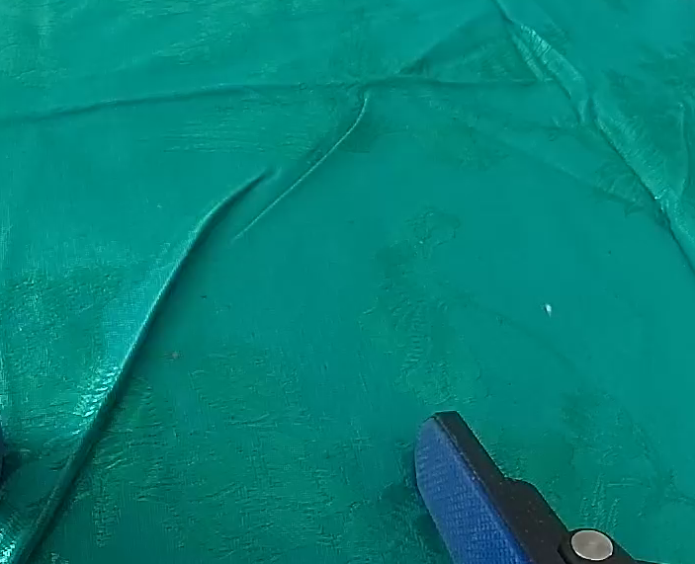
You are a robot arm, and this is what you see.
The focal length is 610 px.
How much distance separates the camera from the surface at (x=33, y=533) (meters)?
About 0.098 meters.
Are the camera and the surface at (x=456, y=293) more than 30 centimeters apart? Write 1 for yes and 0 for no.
0
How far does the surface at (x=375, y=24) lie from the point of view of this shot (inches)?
About 8.7 inches.
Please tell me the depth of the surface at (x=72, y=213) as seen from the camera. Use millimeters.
About 143 millimeters.
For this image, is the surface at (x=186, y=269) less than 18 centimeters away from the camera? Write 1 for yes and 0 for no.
1
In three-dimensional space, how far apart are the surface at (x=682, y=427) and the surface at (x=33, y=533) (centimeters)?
About 15.5 centimeters.
